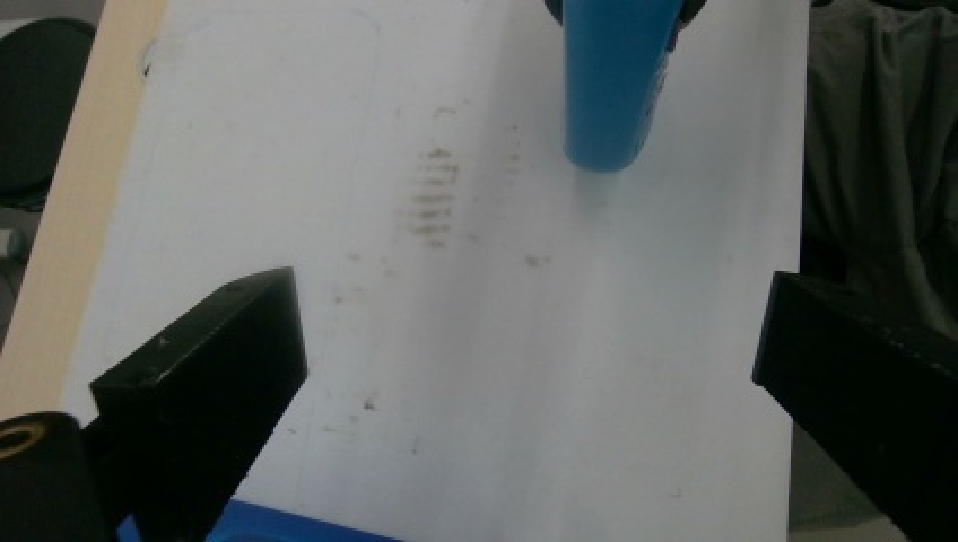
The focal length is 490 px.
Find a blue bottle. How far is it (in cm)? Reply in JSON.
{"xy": [620, 30], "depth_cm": 17.5}
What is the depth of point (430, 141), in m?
0.353
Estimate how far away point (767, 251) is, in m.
0.301
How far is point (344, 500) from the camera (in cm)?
31.5
